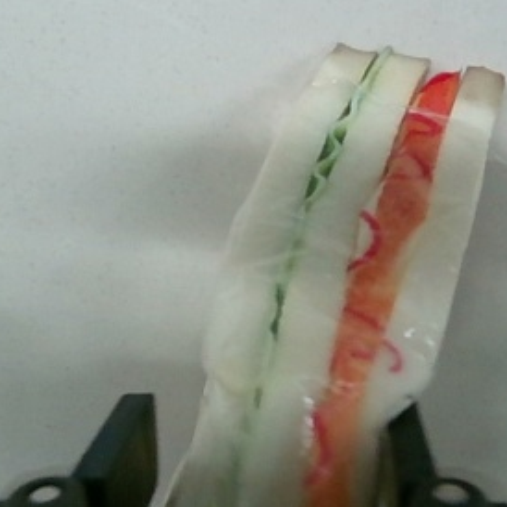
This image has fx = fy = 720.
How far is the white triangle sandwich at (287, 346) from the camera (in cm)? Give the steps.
Actual size ≈ 4.2 cm
Opposite edges: (212, 322), (418, 390)
Size in the image = sqrt((418 - 212)^2 + (390 - 322)^2) = 217 px
Distance = focal length * actual size / size in the image = 720 * 4.2 / 217 = 13.9 cm
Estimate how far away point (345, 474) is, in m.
0.133
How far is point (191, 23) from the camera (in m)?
0.197
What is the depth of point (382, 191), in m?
0.150
